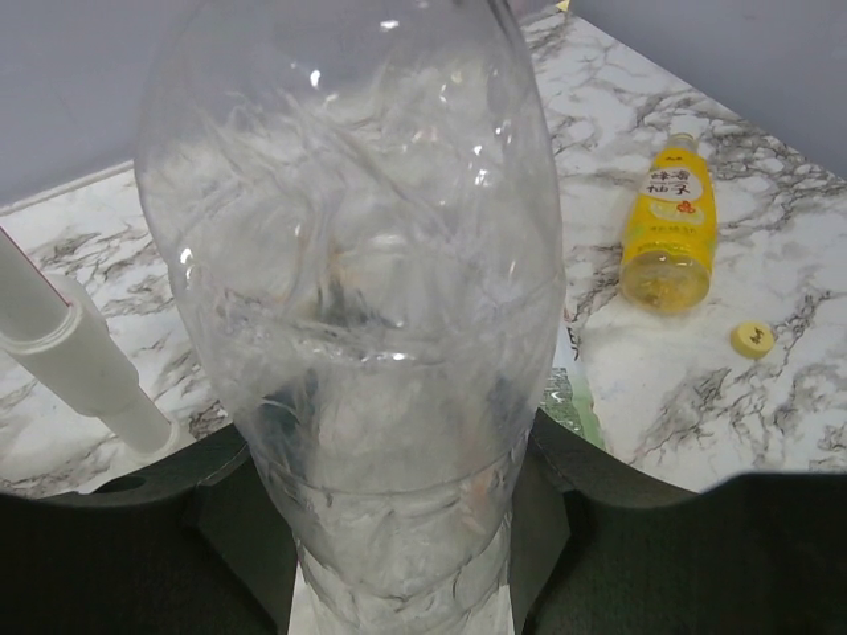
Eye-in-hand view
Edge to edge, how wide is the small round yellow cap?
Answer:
1.1 inches
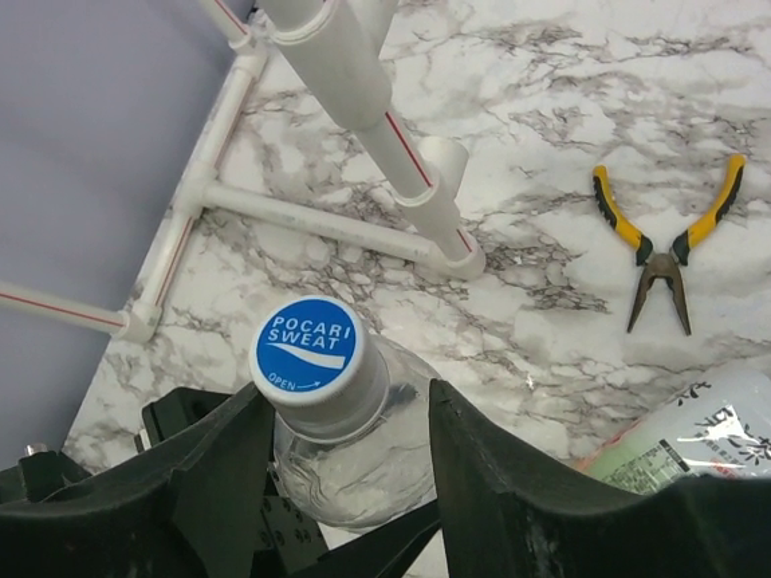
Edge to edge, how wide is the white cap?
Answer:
1.1 inches
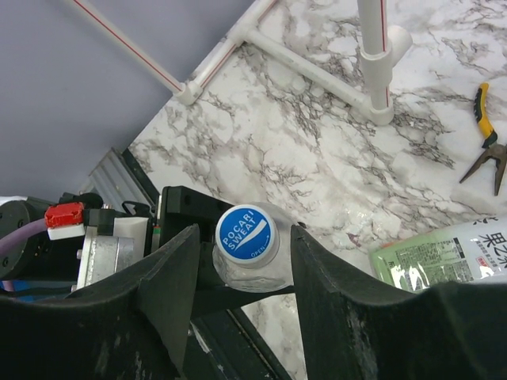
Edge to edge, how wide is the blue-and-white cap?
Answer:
1.1 inches
